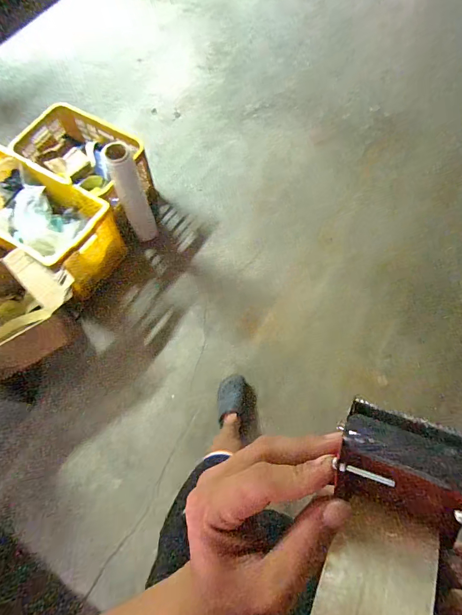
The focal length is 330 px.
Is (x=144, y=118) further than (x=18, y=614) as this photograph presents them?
Yes

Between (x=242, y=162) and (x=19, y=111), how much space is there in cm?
145.8

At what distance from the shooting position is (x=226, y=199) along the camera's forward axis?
173.6 centimetres

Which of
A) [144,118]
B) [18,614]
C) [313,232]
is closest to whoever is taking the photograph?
[18,614]

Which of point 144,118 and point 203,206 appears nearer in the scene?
point 203,206

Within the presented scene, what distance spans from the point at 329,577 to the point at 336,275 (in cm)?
145.2

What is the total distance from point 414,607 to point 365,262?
1.507 meters

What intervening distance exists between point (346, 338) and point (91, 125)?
4.979ft

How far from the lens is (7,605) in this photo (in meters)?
1.080

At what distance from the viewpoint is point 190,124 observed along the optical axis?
1833mm

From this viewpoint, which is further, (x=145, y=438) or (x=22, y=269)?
(x=145, y=438)

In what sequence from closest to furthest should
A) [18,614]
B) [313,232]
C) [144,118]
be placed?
[18,614] < [313,232] < [144,118]

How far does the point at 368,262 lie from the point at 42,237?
1402mm

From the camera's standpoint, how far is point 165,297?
1.477 meters

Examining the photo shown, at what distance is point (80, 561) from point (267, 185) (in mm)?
1879

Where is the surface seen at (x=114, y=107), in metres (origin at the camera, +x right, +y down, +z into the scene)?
(-0.720, -1.230, 2.031)

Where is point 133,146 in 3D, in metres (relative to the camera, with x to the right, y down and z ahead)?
(-0.435, -0.716, 1.468)

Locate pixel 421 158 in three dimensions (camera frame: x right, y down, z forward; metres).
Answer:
(1.050, -0.823, 1.819)

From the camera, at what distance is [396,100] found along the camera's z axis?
1.983 m

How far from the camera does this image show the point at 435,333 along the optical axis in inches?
54.85

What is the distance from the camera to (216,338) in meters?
1.460

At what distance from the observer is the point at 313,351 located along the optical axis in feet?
4.782

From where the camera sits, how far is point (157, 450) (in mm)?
1339
